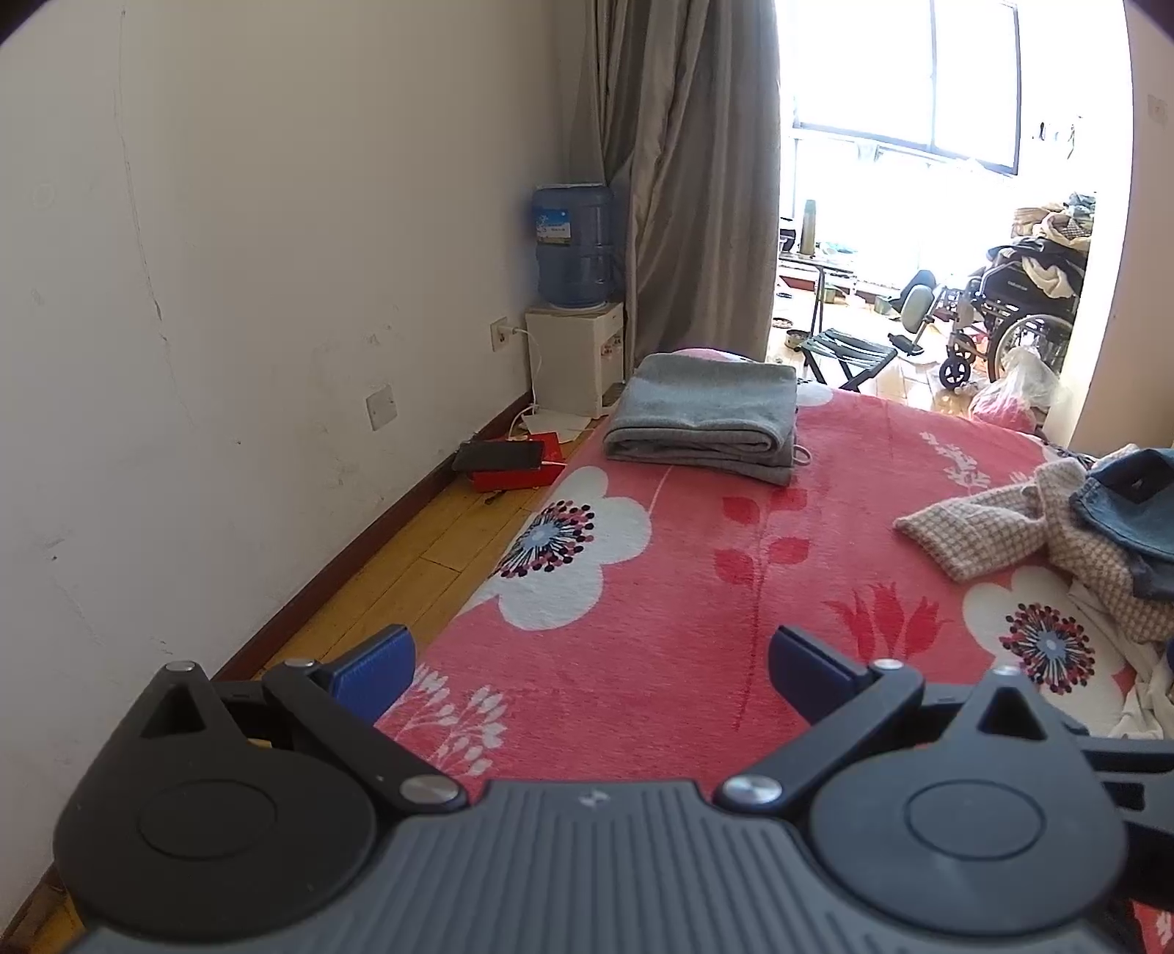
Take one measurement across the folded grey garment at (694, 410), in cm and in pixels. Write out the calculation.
Actual size ≈ 27.6 cm
Edge pixels: (621, 398), (796, 427)
Size in pixels = √((796 - 621)² + (427 - 398)²) = 177 px
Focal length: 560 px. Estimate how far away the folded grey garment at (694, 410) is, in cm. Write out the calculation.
Distance = focal length · actual size / size in pixels = 560 · 27.6 / 177 = 87.3 cm
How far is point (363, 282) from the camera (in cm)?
107.7
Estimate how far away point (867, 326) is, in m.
2.10
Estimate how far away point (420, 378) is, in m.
1.32
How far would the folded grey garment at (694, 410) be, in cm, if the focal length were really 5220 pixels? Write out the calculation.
Distance = focal length · actual size / size in pixels = 5220 · 27.6 / 177 = 814.0 cm
